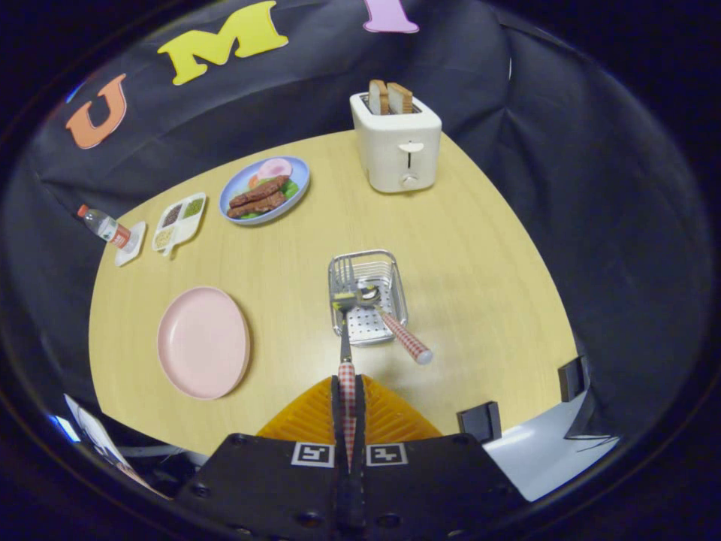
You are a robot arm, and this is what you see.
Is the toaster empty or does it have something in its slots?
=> The toaster has slices of bread sticking out of its slots.
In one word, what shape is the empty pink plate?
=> Round
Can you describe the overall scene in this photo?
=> A light wooden table is set with several dining items, including a toaster, plates, a divided dish, a small bottle and a metal basket with cutlery. Dark fabric surrounds the table, with colourful letters on it. A gripper at the bottom of the view is at the handle of a fork.
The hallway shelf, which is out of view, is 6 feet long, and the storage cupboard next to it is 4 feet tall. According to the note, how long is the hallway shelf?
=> The hallway shelf is 6 feet long.
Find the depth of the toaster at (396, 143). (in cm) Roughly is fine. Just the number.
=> 31
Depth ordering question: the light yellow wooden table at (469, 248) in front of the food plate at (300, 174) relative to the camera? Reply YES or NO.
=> YES.
